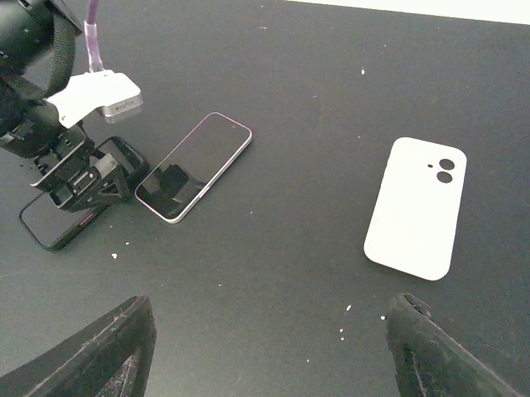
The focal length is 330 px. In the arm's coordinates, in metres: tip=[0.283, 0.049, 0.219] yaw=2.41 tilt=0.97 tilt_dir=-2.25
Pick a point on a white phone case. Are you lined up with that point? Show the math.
White phone case: pixel (416, 207)
Going straight down, the gripper lands at: (289, 358)
Gap right in the picture ≈ 0.134 m
Gap up in the picture ≈ 0.138 m
Picture right, in the arm's axes = (cos(yaw), sin(yaw)) = (cos(2.41), sin(2.41)) = (-0.744, 0.668)
Picture up, in the arm's axes = (-sin(yaw), cos(yaw)) = (-0.668, -0.744)
Move = gap right × picture right + gap up × picture up = 0.134 × (-0.744, 0.668) + 0.138 × (-0.668, -0.744) = (-0.192, -0.013) m
New position = tip + move = (0.283, 0.049) + (-0.192, -0.013) = (0.091, 0.036) m
Distance to move = √((-0.192)² + (-0.013)²) = 0.192 m
Lined up (within 0.02 m)? 0.192 ≥ 0.02, so no
